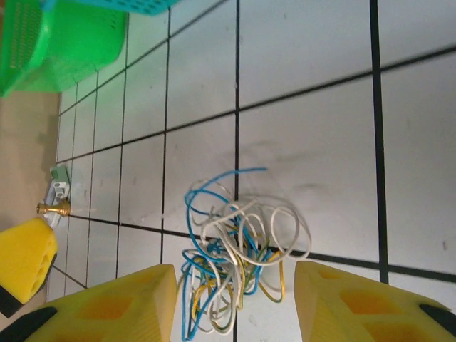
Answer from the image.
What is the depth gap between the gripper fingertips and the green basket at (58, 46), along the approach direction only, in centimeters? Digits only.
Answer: 27.7
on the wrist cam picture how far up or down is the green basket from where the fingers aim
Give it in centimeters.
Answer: up: 6.1
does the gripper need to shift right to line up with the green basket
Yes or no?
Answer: no
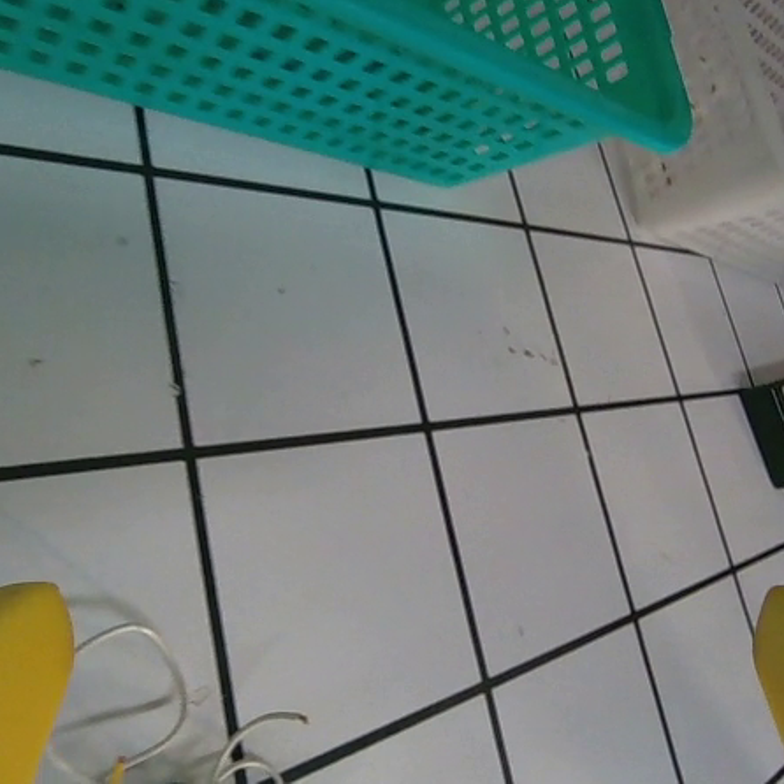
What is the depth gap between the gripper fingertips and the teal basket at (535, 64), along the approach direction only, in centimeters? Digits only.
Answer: 16.1
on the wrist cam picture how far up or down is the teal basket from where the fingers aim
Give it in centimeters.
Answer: up: 6.1
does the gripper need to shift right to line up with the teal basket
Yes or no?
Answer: yes
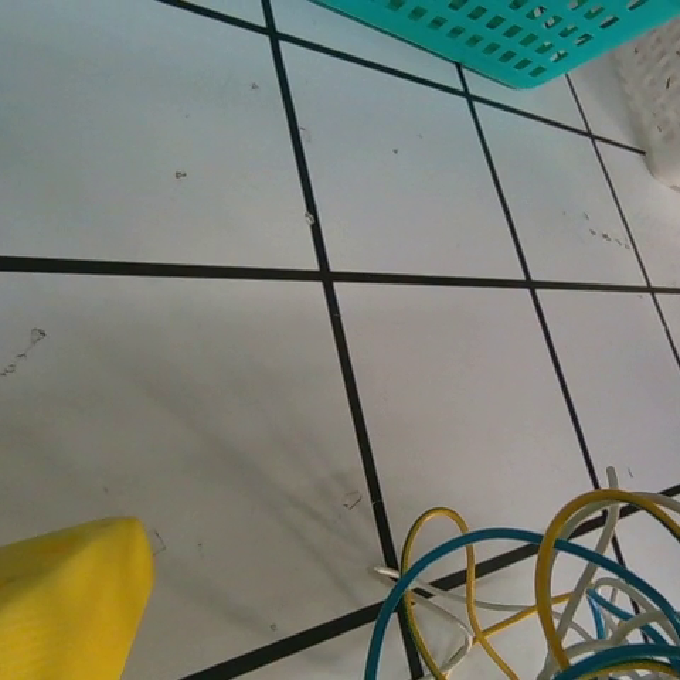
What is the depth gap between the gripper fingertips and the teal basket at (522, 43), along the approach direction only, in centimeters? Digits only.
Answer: 22.1
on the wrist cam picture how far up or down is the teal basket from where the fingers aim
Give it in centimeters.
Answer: up: 8.2
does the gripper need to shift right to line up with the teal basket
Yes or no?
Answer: yes
